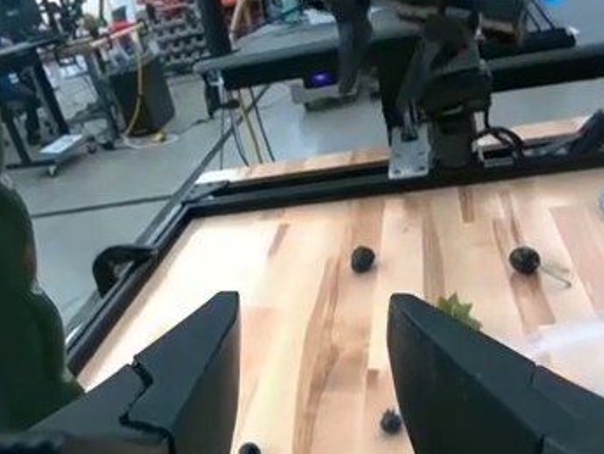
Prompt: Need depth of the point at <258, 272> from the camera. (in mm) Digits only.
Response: 829

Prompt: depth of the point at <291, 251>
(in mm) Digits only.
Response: 870

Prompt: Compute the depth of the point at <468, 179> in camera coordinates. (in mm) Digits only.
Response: 936

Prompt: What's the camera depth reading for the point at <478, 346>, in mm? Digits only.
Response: 83

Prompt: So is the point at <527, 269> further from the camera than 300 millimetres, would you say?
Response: yes

